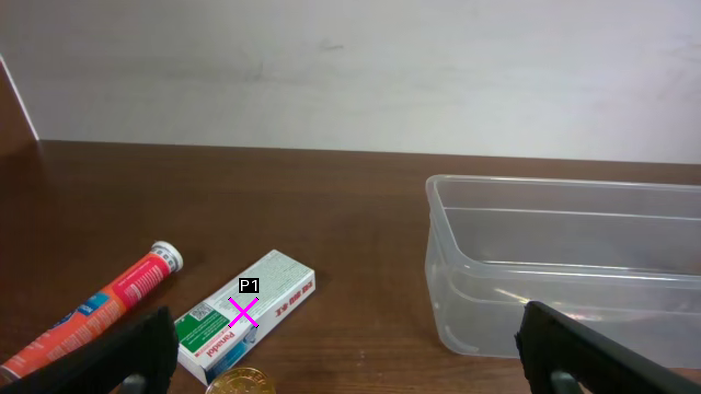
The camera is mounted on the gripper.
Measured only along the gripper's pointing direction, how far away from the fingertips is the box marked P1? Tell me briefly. That'd be 0.140 m.
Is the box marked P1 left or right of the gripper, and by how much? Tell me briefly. Looks like 0.085 m to the left.
